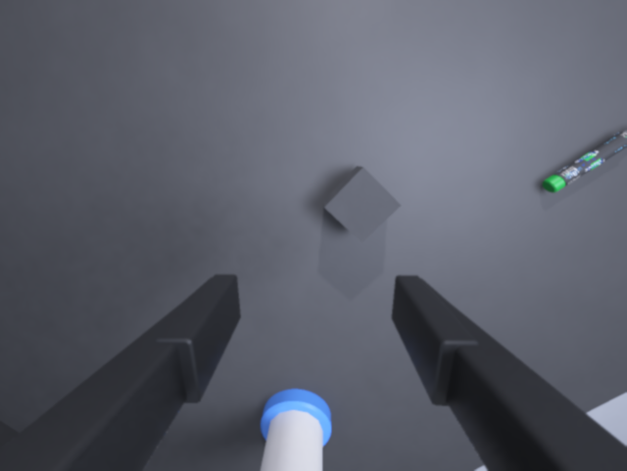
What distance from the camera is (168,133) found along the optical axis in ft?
0.807

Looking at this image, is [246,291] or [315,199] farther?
[246,291]

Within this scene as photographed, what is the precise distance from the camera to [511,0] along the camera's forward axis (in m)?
0.206

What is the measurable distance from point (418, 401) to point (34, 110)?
0.528m

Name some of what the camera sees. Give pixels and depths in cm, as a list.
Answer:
- marker (586,162): 22.5 cm
- cube (361,203): 21.2 cm

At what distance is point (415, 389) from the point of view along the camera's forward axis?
1.046ft

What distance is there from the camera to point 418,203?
25.5 centimetres

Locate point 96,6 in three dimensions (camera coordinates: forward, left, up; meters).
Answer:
(0.219, 0.187, 0.197)

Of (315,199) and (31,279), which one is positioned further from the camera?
(31,279)

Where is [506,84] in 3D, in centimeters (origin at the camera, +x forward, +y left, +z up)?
(22.3, -16.9, 13.2)

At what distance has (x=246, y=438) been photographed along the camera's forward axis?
1.164 feet

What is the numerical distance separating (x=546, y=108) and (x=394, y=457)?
450 mm

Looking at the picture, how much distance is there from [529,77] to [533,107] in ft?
0.084

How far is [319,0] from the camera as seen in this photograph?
0.211 meters

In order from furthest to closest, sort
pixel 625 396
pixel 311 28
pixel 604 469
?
pixel 625 396 > pixel 311 28 > pixel 604 469

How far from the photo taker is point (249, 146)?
0.246 metres

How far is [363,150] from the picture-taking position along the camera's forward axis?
24.3 centimetres

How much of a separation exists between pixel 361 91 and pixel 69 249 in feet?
1.157
